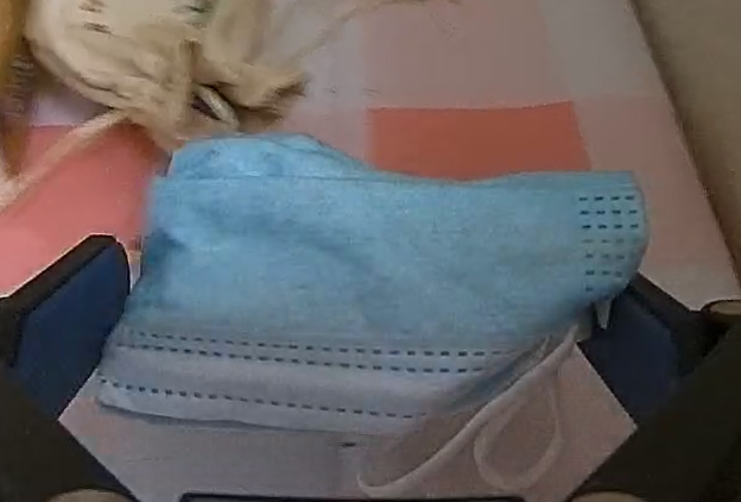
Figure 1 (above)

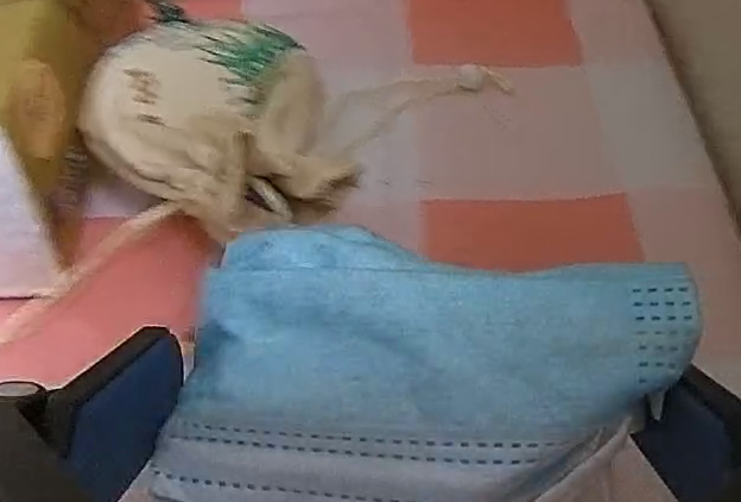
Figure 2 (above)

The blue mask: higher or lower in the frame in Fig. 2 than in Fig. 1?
Lower
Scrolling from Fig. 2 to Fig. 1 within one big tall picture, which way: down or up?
Down
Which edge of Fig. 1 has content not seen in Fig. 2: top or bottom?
Bottom
